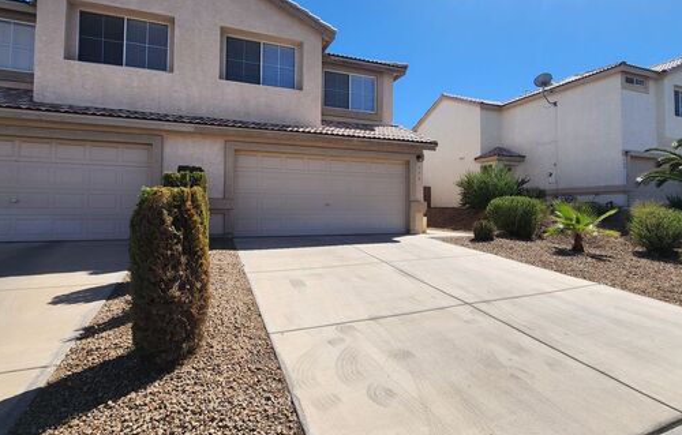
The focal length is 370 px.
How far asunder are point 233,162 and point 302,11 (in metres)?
5.45

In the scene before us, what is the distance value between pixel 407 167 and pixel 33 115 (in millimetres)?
10333

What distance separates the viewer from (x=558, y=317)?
4863mm

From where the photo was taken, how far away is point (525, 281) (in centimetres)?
657

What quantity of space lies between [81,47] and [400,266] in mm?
10321

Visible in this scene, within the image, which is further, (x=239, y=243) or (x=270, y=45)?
(x=270, y=45)

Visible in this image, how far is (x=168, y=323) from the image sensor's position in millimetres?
3296

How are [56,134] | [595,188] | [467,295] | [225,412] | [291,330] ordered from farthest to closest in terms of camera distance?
[595,188] → [56,134] → [467,295] → [291,330] → [225,412]

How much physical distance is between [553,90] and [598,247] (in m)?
12.3

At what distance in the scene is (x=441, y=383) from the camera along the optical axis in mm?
3264

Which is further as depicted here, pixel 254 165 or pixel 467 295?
pixel 254 165

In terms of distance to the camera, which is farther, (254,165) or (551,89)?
(551,89)

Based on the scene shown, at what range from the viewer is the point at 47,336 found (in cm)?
409

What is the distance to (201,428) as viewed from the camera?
8.58ft

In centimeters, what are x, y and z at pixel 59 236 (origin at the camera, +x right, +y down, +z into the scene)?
(-705, 45, 957)

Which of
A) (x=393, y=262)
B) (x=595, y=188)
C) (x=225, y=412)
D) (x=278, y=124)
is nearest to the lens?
(x=225, y=412)

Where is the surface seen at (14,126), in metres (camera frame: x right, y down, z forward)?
(-7.81, -2.22, 9.00)

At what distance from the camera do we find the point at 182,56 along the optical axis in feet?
34.6

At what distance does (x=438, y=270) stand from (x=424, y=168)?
17.6m

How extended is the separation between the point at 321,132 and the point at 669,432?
979 centimetres

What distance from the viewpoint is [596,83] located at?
55.3 feet

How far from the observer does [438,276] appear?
22.4 ft

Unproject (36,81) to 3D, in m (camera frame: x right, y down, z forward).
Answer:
(-7.84, -3.54, 9.59)
